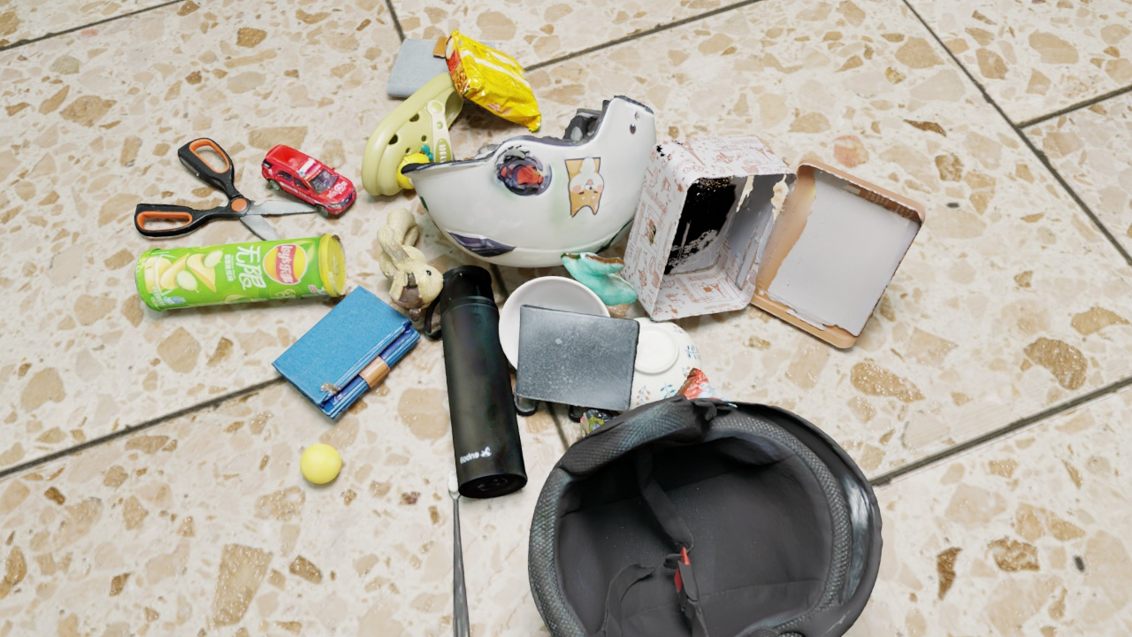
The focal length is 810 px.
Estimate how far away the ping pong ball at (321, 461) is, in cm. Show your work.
Opposite edges: (299, 464), (342, 464)
Actual size ≈ 4.3 cm
Apparent size = 342 - 299 = 43 px
Distance from the camera = focal length · actual size / apparent size = 810 · 4.3 / 43 = 81.0 cm
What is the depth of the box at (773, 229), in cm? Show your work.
Opposite edges: (636, 206), (896, 273)
Actual size ≈ 27.4 cm
Apparent size = √((896 - 636)² + (273 - 206)²) = 268 px
Distance from the camera = focal length · actual size / apparent size = 810 · 27.4 / 268 = 82.8 cm
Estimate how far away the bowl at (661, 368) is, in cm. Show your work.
Opposite edges: (639, 317), (639, 405)
Actual size ≈ 9.2 cm
Apparent size = 405 - 317 = 88 px
Distance from the camera = focal length · actual size / apparent size = 810 · 9.2 / 88 = 84.7 cm
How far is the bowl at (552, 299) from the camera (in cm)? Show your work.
Opposite edges: (501, 347), (596, 294)
Actual size ≈ 11.3 cm
Apparent size = √((596 - 501)² + (347 - 294)²) = 109 px
Distance from the camera = focal length · actual size / apparent size = 810 · 11.3 / 109 = 84.0 cm
